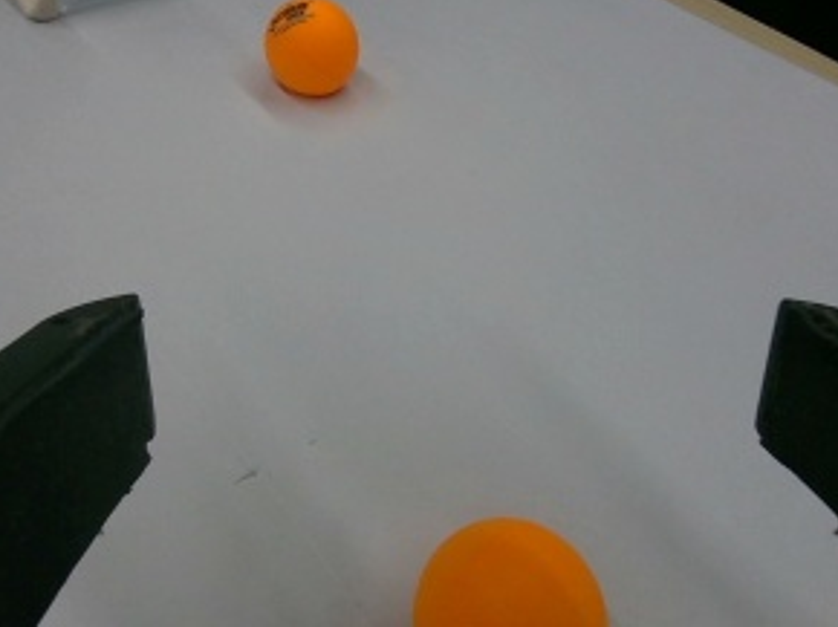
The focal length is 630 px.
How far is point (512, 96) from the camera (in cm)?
30.1
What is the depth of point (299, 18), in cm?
25.0
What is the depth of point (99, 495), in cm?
7.3
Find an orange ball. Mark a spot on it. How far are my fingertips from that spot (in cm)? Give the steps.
Where the fingertips would meet: pixel (450, 316), depth ≈ 11.2 cm
Orange ball: pixel (310, 33), depth ≈ 25.0 cm
Ahead = object depth − fingertip depth = 25.0 − 11.2 = 13.8 cm
Right of the fingertips ≈ -4.5 cm
Down from the fingertips ≈ -10.5 cm
Total distance = √(ahead² + right² + down²) = √(13.8² + (-4.5)² + (-10.5)²) = 17.9 cm
